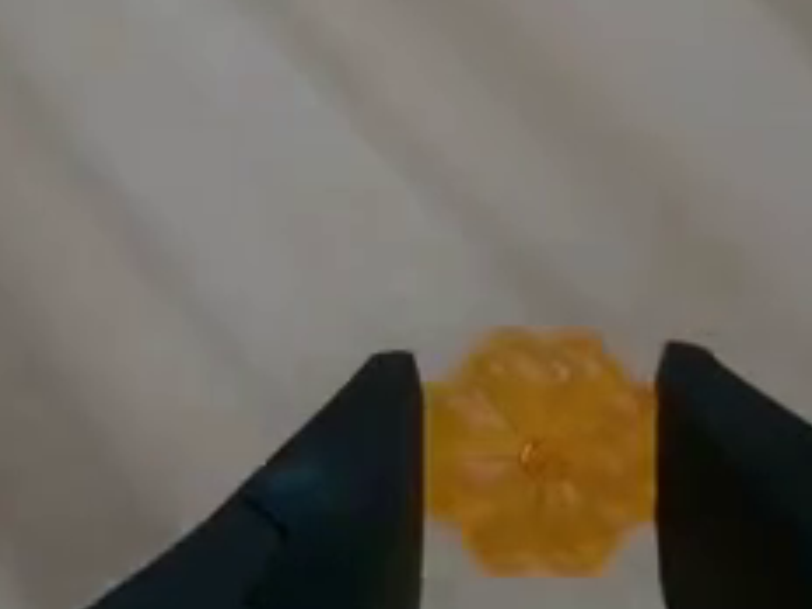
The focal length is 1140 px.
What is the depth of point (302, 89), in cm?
17.8
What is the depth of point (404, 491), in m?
0.082
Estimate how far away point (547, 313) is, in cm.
16.9
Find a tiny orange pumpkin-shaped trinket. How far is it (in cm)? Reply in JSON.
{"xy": [540, 414], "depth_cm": 10.5}
